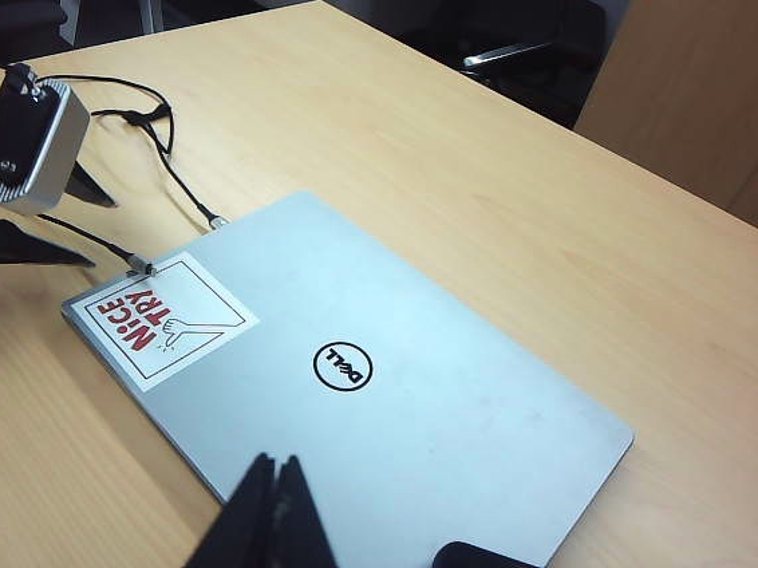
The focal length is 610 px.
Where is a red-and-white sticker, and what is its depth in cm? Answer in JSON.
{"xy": [158, 323], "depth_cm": 41.1}
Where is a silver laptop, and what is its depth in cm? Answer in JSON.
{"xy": [283, 336], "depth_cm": 41.8}
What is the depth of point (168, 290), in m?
0.434
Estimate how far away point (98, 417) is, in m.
0.377
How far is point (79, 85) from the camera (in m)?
0.670
